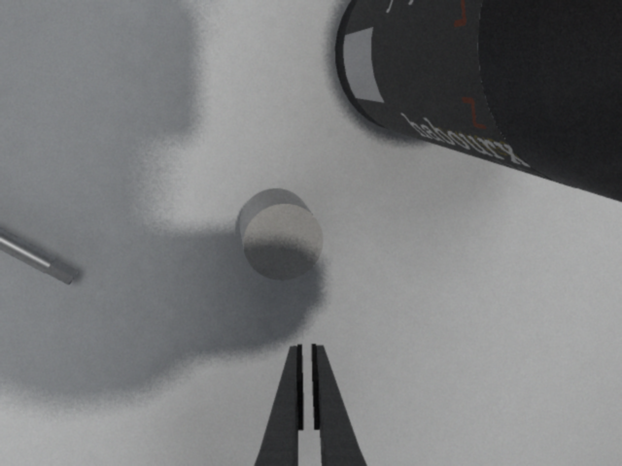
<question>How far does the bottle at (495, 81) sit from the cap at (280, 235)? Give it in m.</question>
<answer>about 0.12 metres</answer>
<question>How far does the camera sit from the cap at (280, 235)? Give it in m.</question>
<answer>about 0.20 metres</answer>
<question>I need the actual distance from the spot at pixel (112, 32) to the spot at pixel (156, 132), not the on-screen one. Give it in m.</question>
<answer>about 0.04 metres</answer>
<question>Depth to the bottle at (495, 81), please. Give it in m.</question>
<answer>about 0.10 metres</answer>
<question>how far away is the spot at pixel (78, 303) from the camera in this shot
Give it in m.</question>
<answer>about 0.22 metres</answer>
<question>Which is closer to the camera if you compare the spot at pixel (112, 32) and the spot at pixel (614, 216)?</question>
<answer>the spot at pixel (112, 32)</answer>
